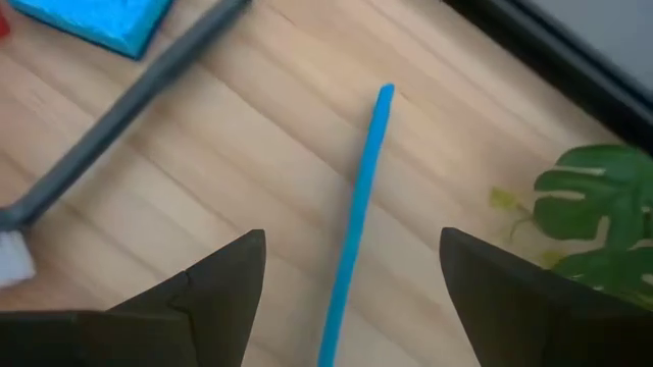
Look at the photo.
After rotating this photo by 360 degrees, is the blue brush seen at (384, 101) to the left or right of the blue sponge seen at (116, 23)?
right

Starting at the blue sponge seen at (116, 23) in the picture, which horizontal direction leads away from the blue brush seen at (384, 101), right or left?
left

With scissors working down from the picture's top, which of the blue sponge seen at (116, 23) or the blue brush seen at (384, 101) do they reach first?
the blue sponge

